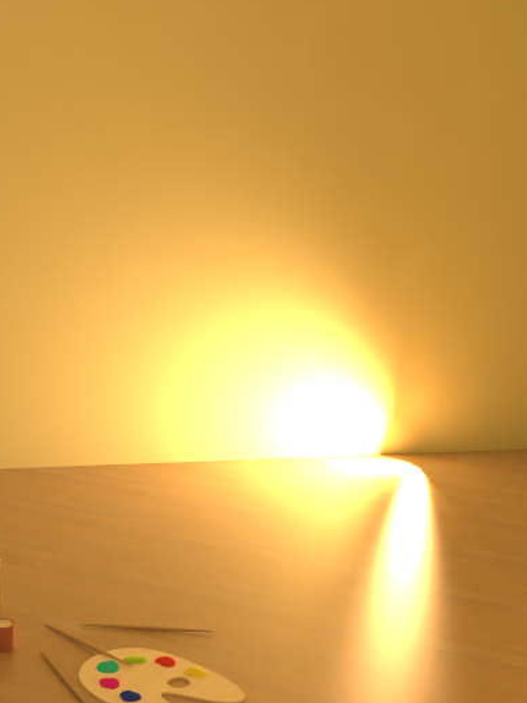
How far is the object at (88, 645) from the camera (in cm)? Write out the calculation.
Opposite edges: (45, 625), (140, 663)
Real size: about 24.0 cm
Size in the image = sqrt((140 - 45)^2 + (663 - 625)^2) = 102 px
Focal length: about 1210 px
Distance = focal length * real size / size in the image = 1210 * 24.0 / 102 = 284.7 cm
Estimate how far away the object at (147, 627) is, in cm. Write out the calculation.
Opposite edges: (84, 623), (211, 631)
Real size: about 30.9 cm
Size in the image = sqrt((211 - 84)^2 + (631 - 623)^2) = 127 px
Distance = focal length * real size / size in the image = 1210 * 30.9 / 127 = 294.4 cm
